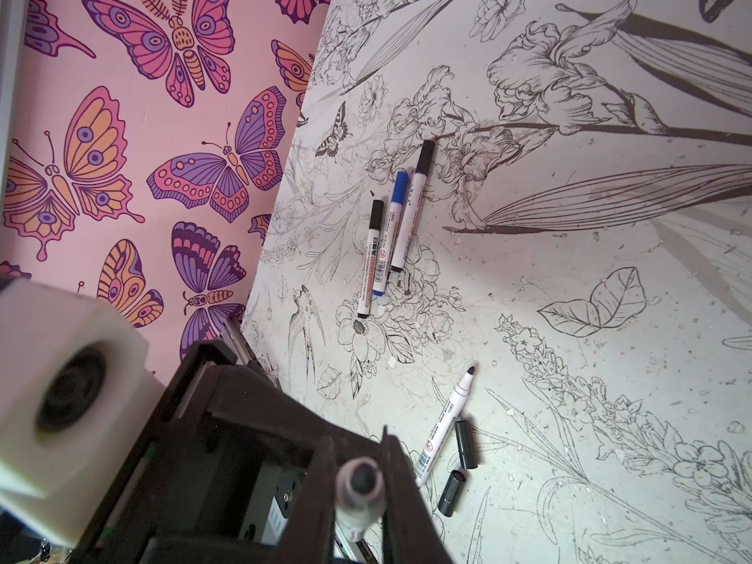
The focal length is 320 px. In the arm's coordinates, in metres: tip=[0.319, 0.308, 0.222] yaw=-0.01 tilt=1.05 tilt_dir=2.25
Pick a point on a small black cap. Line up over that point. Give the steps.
Small black cap: at (363, 480)
Where the gripper would land: (566, 401)
Error right in the picture: about 0.016 m, after correcting for the viewing angle (in raw pixels, the point is left of the landing spot)
Error up in the picture: about -0.001 m
Picture right, in the arm's axes = (cos(yaw), sin(yaw)) = (cos(-0.01), sin(-0.01)) = (1.000, -0.010)
Picture up, in the arm's axes = (-sin(yaw), cos(yaw)) = (0.010, 1.000)
Move = error right * picture right + error up * picture up = 0.016 * (1.000, -0.010) + (-0.001) * (0.010, 1.000) = (0.016, -0.001) m
Target = tip + move = (0.319, 0.308) + (0.016, -0.001) = (0.335, 0.307) m
Distance to move = sqrt(0.016^2 + (-0.001)^2) = 0.016 m
Lined up before the move (within 0.02 m)? 0.016 < 0.02, so yes
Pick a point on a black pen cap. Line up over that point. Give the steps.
Black pen cap: at (463, 427)
Where the gripper would land: (566, 401)
Error right in the picture: about -0.080 m
Error up in the picture: about -0.025 m
Picture right, in the arm's axes = (cos(yaw), sin(yaw)) = (cos(-0.01), sin(-0.01)) = (1.000, -0.010)
Picture up, in the arm's axes = (-sin(yaw), cos(yaw)) = (0.010, 1.000)
Move = error right * picture right + error up * picture up = -0.080 * (1.000, -0.010) + (-0.025) * (0.010, 1.000) = (-0.080, -0.024) m
Target = tip + move = (0.319, 0.308) + (-0.080, -0.024) = (0.239, 0.284) m
Distance to move = sqrt((-0.080)^2 + (-0.024)^2) = 0.084 m
Lined up before the move (within 0.02 m)? 0.084 >= 0.02, so no
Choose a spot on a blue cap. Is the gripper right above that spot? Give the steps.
Blue cap: at (400, 186)
Where the gripper would land: (566, 401)
Error right in the picture: about -0.128 m
Error up in the picture: about 0.210 m
Picture right, in the arm's axes = (cos(yaw), sin(yaw)) = (cos(-0.01), sin(-0.01)) = (1.000, -0.010)
Picture up, in the arm's axes = (-sin(yaw), cos(yaw)) = (0.010, 1.000)
Move = error right * picture right + error up * picture up = -0.128 * (1.000, -0.010) + 0.210 * (0.010, 1.000) = (-0.126, 0.211) m
Target = tip + move = (0.319, 0.308) + (-0.126, 0.211) = (0.193, 0.519) m
Distance to move = sqrt((-0.126)^2 + 0.211^2) = 0.246 m
Lined up (within 0.02 m)? 0.246 >= 0.02, so no
